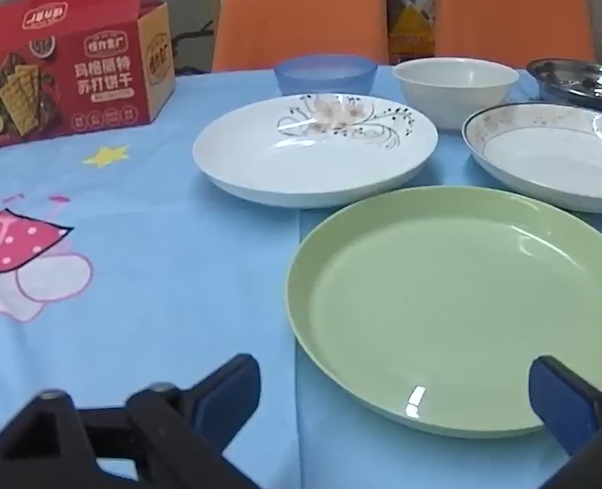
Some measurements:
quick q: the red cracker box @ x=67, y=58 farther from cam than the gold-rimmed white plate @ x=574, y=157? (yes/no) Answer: Yes.
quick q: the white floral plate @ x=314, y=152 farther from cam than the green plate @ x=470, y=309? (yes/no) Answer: Yes.
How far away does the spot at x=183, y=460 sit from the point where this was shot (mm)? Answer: 74 mm.
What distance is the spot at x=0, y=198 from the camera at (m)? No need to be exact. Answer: 0.40 m.
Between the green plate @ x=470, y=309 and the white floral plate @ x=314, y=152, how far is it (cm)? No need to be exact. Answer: 21 cm.
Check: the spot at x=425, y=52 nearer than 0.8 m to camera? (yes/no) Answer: No.
